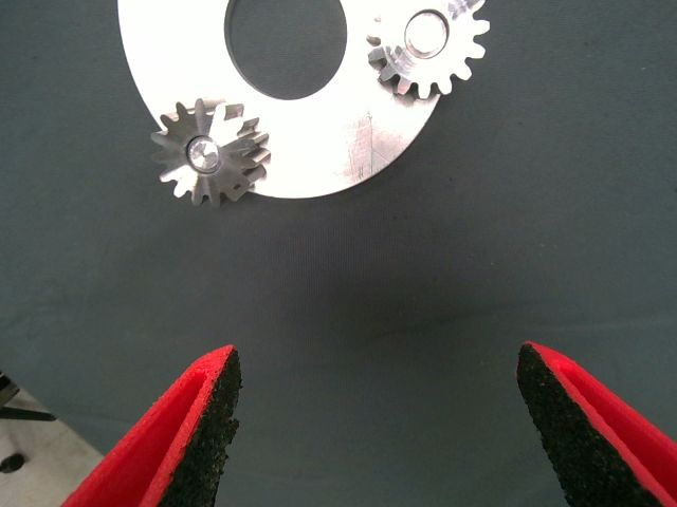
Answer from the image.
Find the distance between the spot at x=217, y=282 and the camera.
8.5 inches
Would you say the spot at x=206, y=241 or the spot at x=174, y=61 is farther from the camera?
the spot at x=206, y=241
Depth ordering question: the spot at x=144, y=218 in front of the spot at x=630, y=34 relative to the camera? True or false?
false
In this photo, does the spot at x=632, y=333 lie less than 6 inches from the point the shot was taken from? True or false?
false
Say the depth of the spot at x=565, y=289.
8.1 inches
